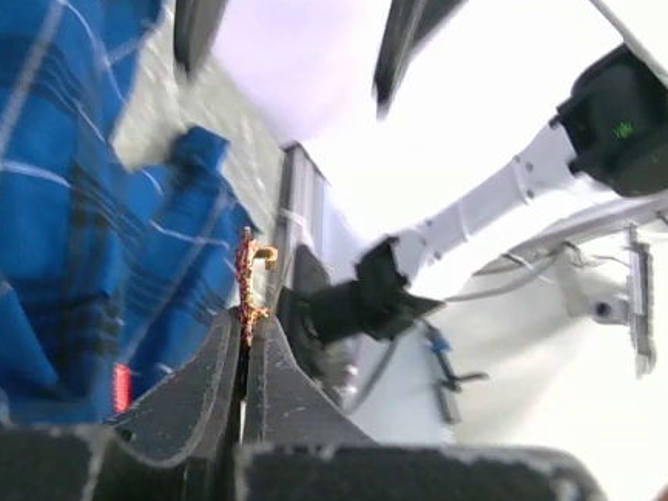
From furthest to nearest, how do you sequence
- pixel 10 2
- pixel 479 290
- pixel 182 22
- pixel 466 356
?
pixel 466 356, pixel 479 290, pixel 10 2, pixel 182 22

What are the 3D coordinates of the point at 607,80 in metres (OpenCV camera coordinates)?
(0.190, -0.119, 0.441)

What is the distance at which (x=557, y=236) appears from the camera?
3.083 ft

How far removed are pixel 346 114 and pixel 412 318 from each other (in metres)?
0.342

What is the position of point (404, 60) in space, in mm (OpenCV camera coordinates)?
(16, -44, 143)

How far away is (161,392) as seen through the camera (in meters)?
0.091

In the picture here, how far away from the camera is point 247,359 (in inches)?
4.35

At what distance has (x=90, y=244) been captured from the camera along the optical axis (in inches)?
9.05

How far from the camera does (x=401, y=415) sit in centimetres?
87.2

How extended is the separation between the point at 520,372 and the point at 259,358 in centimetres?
134.1

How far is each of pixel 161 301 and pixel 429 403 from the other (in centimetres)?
73.0

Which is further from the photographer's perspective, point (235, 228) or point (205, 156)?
point (235, 228)

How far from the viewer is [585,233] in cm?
92.9

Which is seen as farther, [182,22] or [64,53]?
[64,53]

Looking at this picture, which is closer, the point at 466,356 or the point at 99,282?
the point at 99,282

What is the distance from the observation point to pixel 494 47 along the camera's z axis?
0.756 metres

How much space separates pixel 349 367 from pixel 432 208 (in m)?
0.327

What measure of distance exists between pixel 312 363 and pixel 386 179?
367 millimetres

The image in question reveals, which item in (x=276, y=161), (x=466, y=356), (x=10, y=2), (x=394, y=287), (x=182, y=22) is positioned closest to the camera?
(x=182, y=22)

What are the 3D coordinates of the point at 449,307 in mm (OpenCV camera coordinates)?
(220, 110, 1188)

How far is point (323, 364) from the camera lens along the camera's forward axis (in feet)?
2.151

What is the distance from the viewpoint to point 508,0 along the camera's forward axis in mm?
713

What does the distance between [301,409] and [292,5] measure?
2.311 feet
